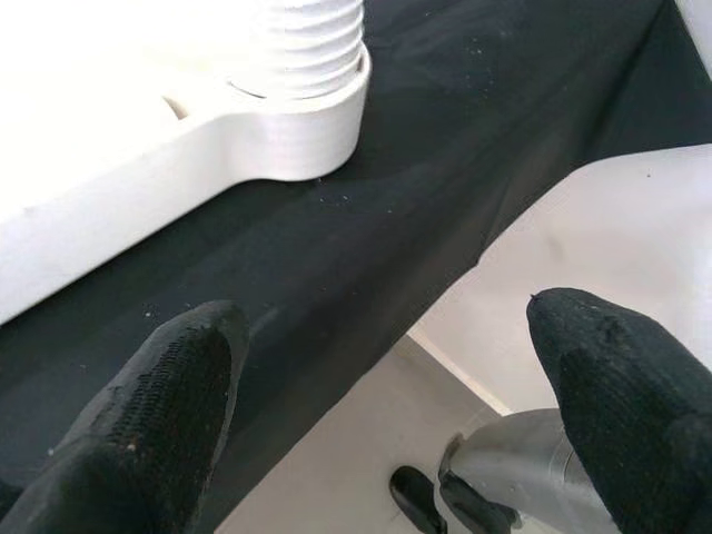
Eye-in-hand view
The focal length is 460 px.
Query: Camera distance of the surface at x=259, y=141 in millimeters? Number only.
Result: 190
Query: Tell me the distance from the viewpoint to the surface at x=378, y=491. [millimeters] Number only.
Result: 830
Query: Is the camera more than 600 millimeters away from the surface at x=512, y=441? (yes/no)
Result: no
Query: How far does the camera sit from the surface at x=443, y=413 in millimeters? Number only.
Result: 899
Query: Give the depth of the surface at x=481, y=95 relative to the camera. [millimeters] Number only.
Result: 257
